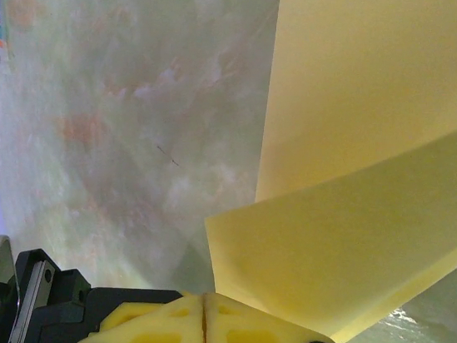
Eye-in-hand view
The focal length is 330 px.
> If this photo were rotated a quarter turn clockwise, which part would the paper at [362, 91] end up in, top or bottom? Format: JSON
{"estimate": "bottom"}
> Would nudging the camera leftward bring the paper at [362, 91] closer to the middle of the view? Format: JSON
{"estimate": "no"}
